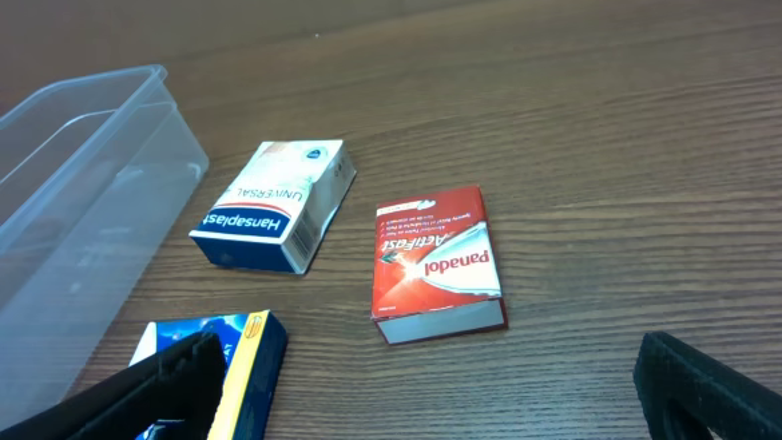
- gripper tip distance to the box seen at <437, 292>: 14 centimetres
- fingertips to the container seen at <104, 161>: 31 centimetres
